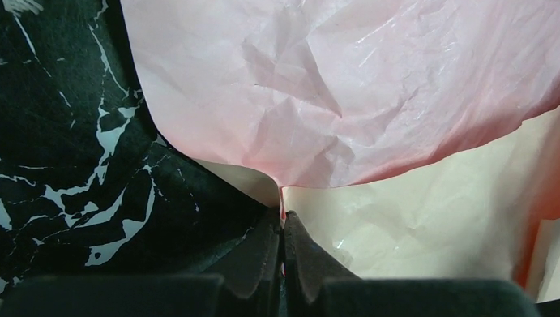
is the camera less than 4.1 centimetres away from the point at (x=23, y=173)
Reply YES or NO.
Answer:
NO
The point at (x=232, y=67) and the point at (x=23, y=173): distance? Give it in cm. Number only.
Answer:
7.1
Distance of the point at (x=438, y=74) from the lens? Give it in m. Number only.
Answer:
0.165
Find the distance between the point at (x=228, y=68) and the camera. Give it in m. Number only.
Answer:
0.122
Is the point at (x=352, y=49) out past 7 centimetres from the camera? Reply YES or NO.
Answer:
YES
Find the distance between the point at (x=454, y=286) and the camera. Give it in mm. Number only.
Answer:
32
